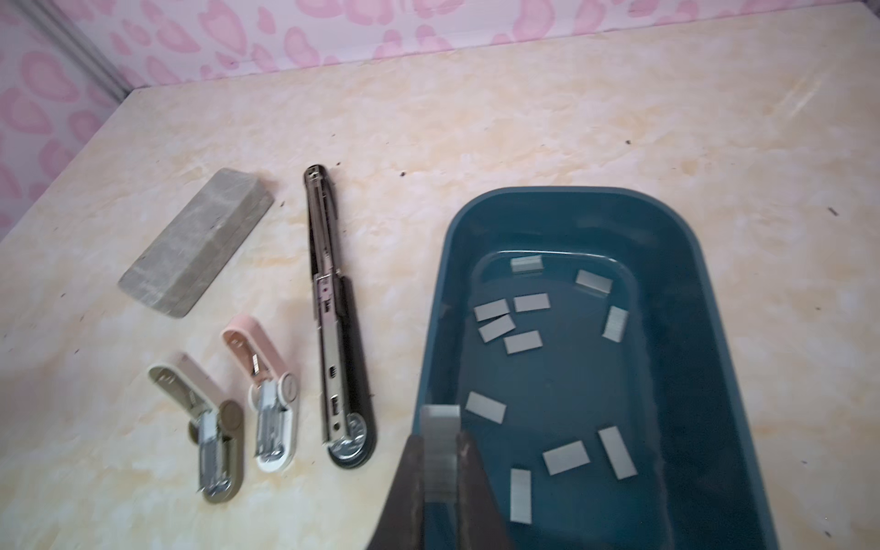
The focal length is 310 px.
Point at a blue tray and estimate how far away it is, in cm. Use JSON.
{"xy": [655, 384], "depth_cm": 21.4}
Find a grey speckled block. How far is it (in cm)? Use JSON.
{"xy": [166, 279], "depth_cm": 29.7}
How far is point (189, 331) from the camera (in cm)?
30.8
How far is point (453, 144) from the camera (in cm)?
36.9
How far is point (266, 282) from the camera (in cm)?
31.9
